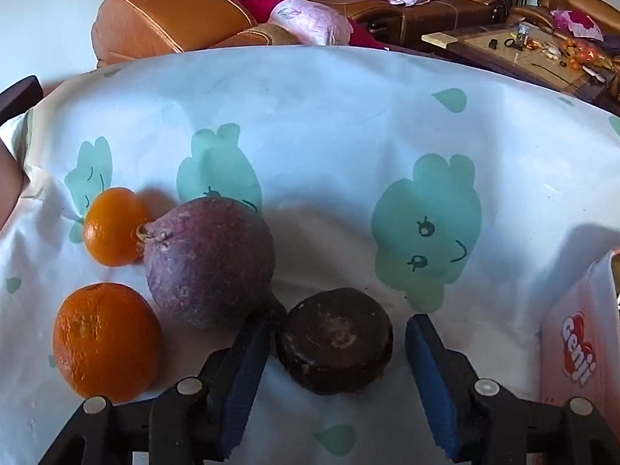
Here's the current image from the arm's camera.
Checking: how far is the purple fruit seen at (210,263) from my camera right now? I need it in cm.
9.5 cm
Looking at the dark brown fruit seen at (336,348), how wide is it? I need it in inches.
1.5 in
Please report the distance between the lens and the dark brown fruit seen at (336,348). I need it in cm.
9.9 cm
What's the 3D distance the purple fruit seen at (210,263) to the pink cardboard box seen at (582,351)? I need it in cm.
12.4 cm
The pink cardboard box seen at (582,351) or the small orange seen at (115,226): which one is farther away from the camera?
the small orange
